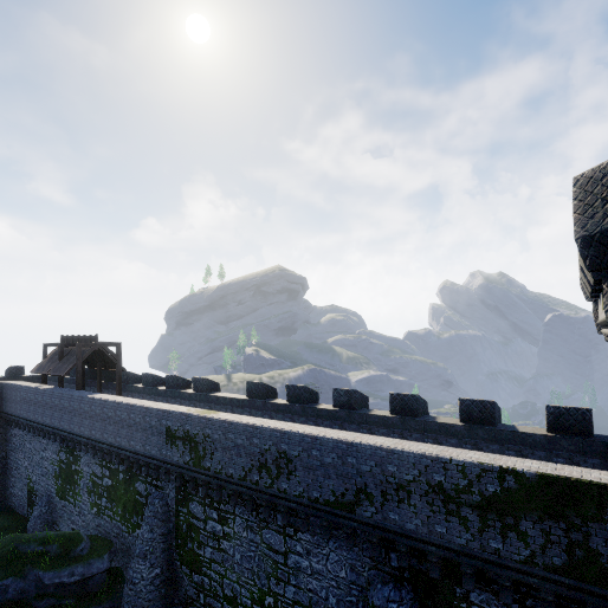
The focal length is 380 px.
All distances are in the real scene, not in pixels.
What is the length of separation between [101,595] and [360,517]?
15947mm

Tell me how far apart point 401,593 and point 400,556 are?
1.09m

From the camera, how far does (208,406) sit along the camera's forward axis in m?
23.4

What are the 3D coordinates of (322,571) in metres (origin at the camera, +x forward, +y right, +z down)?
(13.67, 0.71, 10.05)

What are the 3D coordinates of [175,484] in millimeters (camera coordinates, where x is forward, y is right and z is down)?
(18979, -6403, 9152)

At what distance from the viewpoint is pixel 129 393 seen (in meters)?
29.0

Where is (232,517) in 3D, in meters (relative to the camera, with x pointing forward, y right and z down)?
(16.70, -3.16, 9.62)

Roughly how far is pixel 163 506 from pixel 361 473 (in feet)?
41.1

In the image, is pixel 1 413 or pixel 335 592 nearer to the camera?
pixel 335 592

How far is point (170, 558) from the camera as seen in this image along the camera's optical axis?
19.1 m

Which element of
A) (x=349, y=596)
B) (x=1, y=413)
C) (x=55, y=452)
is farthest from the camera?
(x=1, y=413)

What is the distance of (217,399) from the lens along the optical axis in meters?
23.0

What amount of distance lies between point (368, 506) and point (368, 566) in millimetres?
2351

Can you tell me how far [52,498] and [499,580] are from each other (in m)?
30.8

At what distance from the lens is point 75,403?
83.4ft

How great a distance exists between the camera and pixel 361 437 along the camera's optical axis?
13.1 metres

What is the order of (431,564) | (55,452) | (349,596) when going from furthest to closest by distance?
(55,452) > (349,596) > (431,564)

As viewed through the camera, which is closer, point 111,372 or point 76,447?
point 76,447

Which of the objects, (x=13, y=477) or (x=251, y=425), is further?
(x=13, y=477)

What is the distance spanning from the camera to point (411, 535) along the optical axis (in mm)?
11150

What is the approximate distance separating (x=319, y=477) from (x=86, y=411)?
710 inches

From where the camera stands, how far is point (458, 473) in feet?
34.4

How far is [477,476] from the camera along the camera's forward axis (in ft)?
33.4
